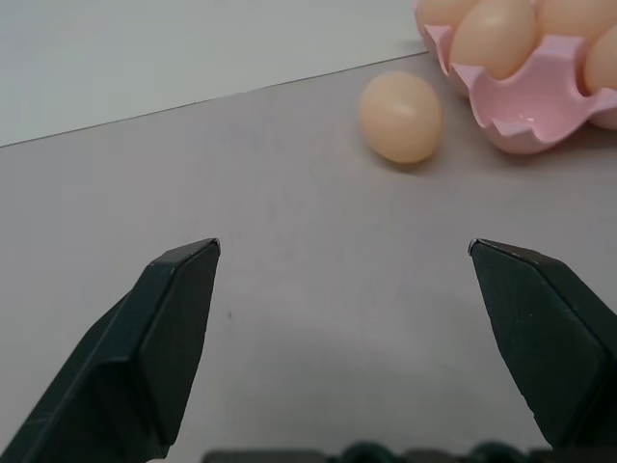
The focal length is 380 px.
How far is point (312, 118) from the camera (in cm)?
22.0
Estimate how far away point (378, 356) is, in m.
0.13
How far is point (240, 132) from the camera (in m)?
0.22
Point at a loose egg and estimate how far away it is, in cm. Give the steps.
Location: (401, 116)
Edges: (402, 71), (402, 164)
Size in the image = 164 − 71 = 93 px
Actual size ≈ 4.3 cm
Depth = focal length × actual size ÷ size in the image = 380 × 4.3 ÷ 93 = 17.6 cm
